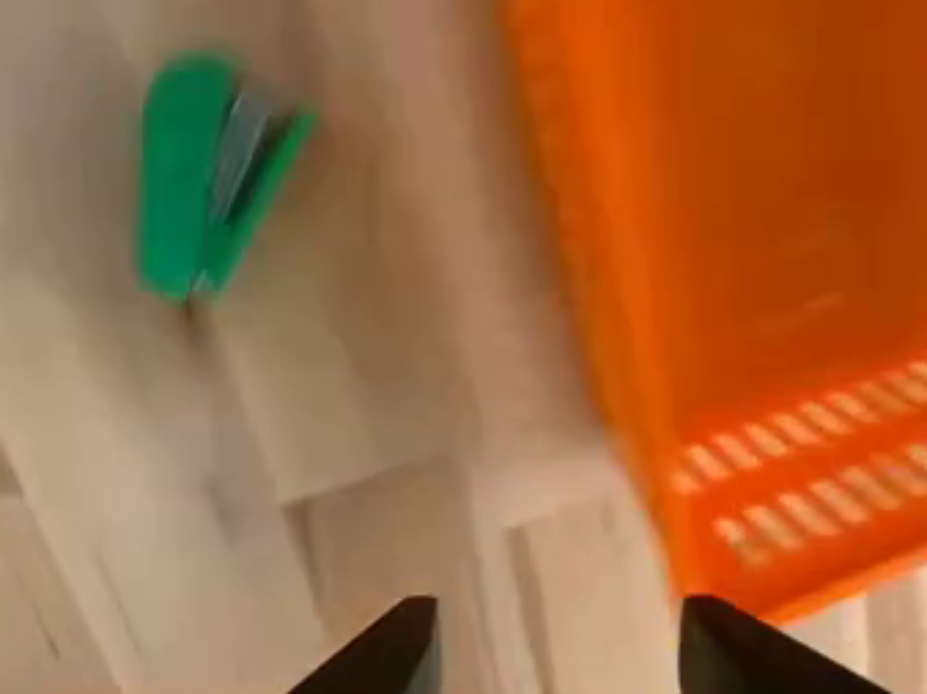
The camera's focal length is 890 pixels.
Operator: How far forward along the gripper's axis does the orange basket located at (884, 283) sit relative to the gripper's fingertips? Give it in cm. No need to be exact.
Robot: Approx. 10 cm
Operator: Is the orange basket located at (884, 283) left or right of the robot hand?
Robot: Right
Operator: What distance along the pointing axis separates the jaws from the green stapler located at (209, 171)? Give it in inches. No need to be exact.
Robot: Approx. 2 in
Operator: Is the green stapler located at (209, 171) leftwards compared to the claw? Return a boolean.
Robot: True
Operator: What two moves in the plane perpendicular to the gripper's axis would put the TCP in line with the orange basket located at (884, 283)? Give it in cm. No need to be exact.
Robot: Right: 8 cm and up: 3 cm
